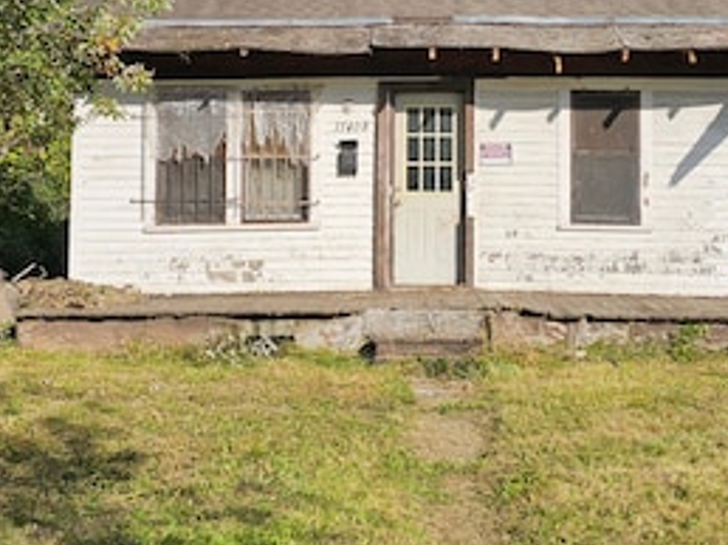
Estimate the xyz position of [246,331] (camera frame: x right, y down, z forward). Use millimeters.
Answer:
(-1237, 592, 10535)

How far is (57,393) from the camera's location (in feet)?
27.2

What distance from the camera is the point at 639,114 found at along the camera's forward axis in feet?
37.8

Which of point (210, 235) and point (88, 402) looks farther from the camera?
point (210, 235)

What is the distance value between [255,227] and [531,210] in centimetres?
327

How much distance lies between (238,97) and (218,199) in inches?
47.9

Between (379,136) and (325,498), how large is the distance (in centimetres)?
640

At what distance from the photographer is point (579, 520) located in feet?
17.8

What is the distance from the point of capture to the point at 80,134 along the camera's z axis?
1131 centimetres

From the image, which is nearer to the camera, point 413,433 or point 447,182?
point 413,433

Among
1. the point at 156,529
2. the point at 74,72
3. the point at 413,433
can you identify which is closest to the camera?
the point at 156,529

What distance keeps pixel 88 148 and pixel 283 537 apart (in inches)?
292

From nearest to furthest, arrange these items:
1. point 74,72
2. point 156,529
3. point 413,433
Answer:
point 156,529
point 413,433
point 74,72

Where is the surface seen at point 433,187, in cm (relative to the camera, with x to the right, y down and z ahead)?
(83, -105, 1184)

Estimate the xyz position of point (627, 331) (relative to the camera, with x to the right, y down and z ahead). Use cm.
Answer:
(276, 59, 1047)

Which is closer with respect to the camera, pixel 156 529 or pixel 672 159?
pixel 156 529

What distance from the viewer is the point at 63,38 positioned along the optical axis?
32.4 ft

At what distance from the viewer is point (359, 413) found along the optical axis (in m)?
7.98

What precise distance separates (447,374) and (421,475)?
321 cm

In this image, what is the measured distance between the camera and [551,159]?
11582 millimetres

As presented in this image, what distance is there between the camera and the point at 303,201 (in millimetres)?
11570

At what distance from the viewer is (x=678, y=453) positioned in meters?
6.64

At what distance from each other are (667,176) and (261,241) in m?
4.84
